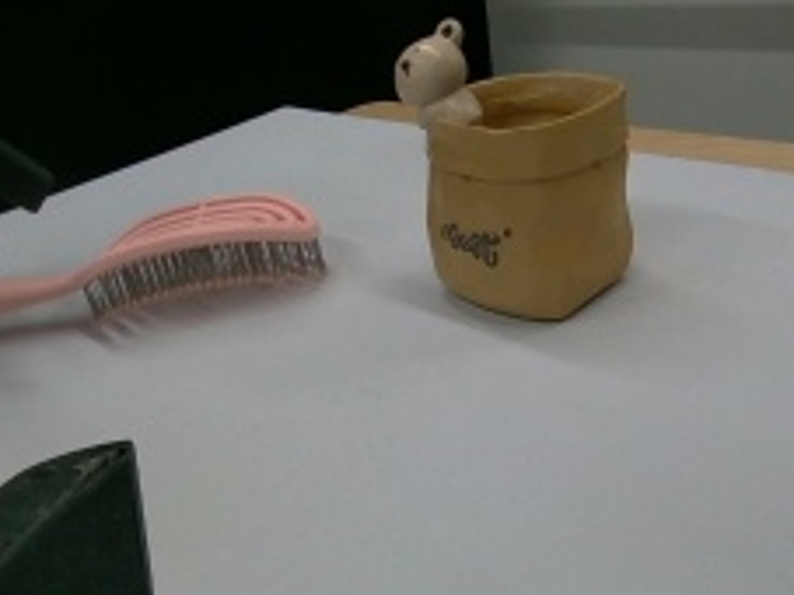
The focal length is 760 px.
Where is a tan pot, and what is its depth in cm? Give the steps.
Pixel: (526, 204)
Edges: (428, 196), (624, 196)
Apparent size = 624 - 428 = 196 px
True size ≈ 7.5 cm
Distance from the camera = focal length * true size / apparent size = 760 * 7.5 / 196 = 29.1 cm
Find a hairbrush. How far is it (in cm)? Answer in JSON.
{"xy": [236, 239], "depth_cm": 35.8}
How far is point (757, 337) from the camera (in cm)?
26.9
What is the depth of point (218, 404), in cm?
29.4
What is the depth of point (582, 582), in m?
0.193
